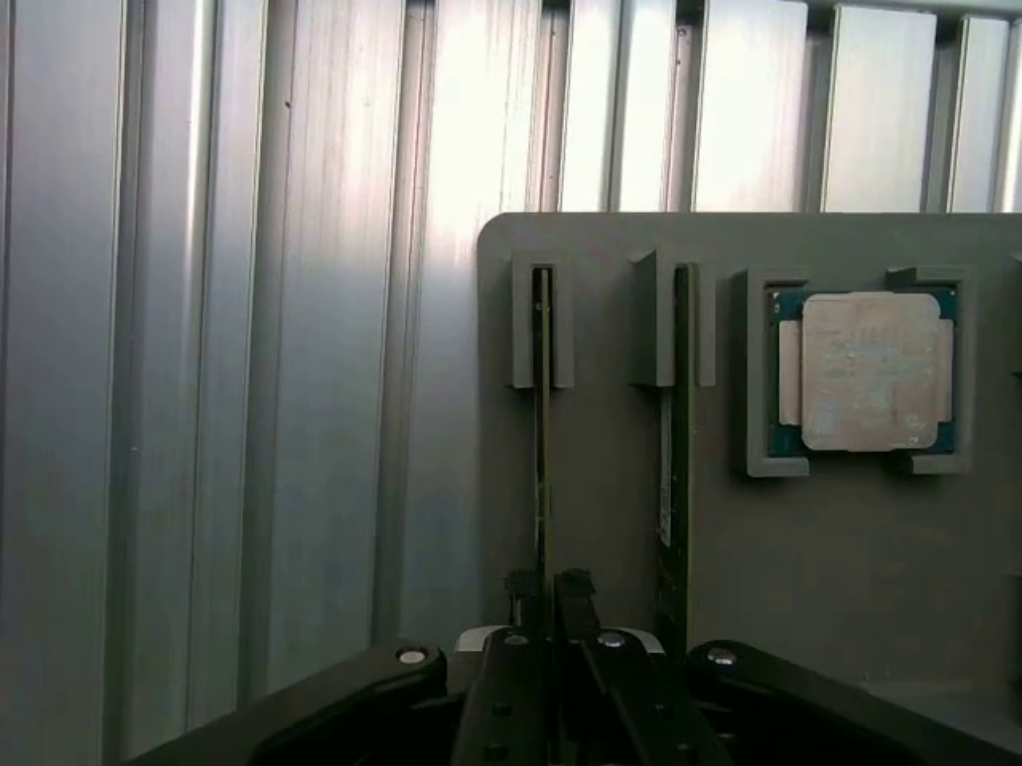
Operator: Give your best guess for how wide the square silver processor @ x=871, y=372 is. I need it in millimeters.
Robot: 42 millimeters
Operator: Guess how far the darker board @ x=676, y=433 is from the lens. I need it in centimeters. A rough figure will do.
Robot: 17 centimeters
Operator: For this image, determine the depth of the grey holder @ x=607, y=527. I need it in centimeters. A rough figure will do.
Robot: 18 centimeters
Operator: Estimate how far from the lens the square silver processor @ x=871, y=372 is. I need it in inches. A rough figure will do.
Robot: 7 inches
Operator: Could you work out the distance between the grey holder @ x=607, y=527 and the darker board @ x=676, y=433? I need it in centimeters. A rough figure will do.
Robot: 4 centimeters
